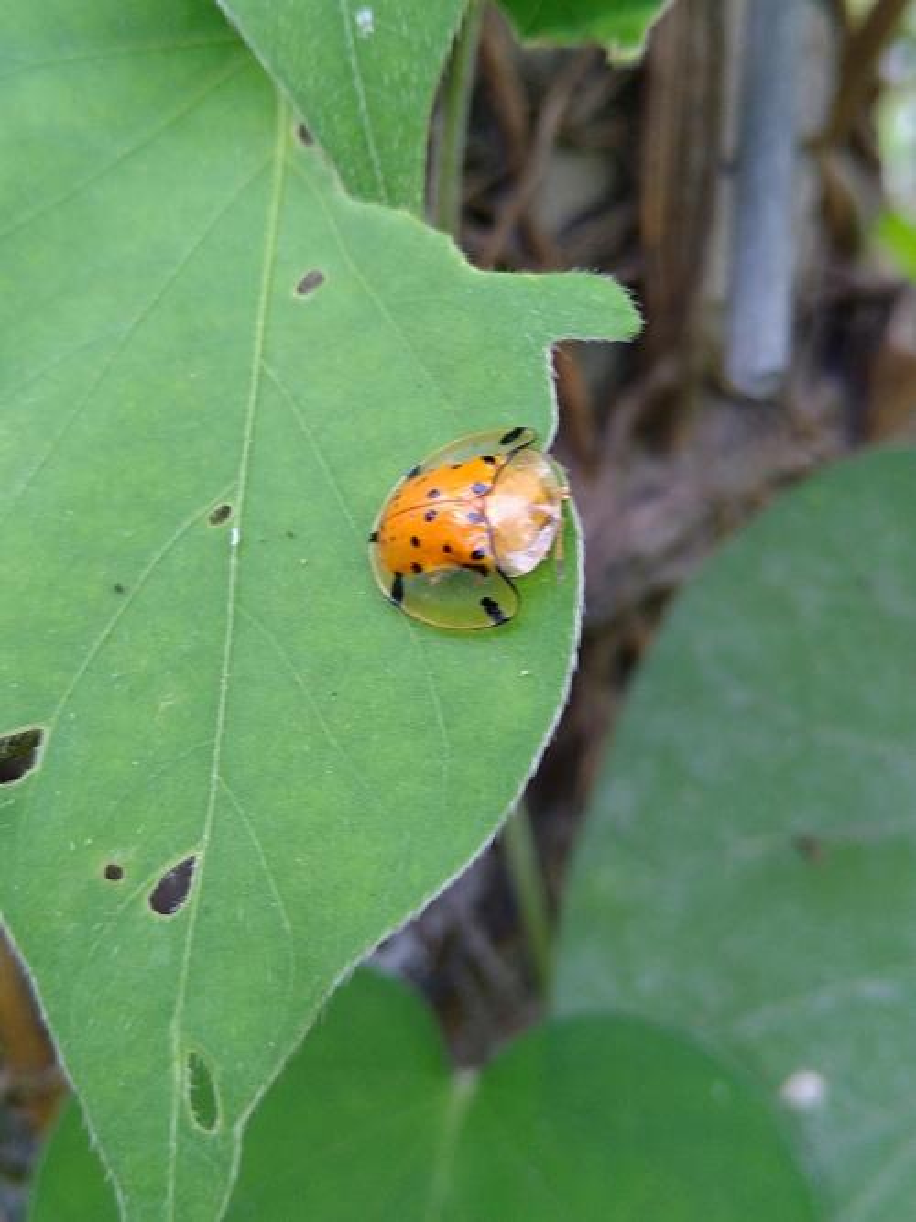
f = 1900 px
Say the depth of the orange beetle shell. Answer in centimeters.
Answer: 10.7 centimeters.
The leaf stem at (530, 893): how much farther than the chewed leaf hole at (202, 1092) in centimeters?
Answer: 6.0 centimeters.
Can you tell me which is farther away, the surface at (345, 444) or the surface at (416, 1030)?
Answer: The surface at (416, 1030).
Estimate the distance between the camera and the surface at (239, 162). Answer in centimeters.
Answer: 11.0 centimeters.
